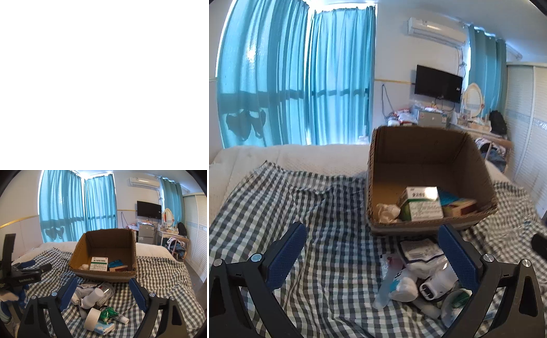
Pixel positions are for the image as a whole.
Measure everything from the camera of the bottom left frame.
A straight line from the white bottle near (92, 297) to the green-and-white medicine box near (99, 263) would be 0.16 m long.
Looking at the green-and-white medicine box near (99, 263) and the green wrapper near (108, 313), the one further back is the green-and-white medicine box.
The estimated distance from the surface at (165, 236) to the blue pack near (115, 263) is 1.82 m.
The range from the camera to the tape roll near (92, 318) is 0.16 m.
